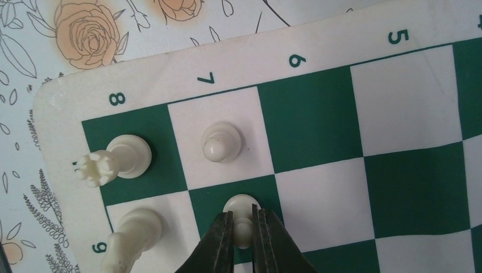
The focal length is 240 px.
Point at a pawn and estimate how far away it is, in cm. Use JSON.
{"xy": [221, 137], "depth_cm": 8.4}
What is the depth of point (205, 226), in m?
0.105
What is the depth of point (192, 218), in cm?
10.5
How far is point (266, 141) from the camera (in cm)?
10.0
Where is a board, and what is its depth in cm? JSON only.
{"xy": [345, 92], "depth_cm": 9.6}
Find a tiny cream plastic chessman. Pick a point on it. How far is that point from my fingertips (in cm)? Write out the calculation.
Where the fingertips would meet: at (247, 225), depth ≈ 9.5 cm
Tiny cream plastic chessman: at (96, 167), depth ≈ 7.6 cm
Ahead = object depth - fingertip depth = 7.6 - 9.5 = -1.9 cm
Right of the fingertips ≈ -4.8 cm
Down from the fingertips ≈ -2.5 cm
Straight-line distance = √(ahead² + right² + down²) = √((-1.9)² + (-4.8)² + (-2.5)²) = 5.7 cm
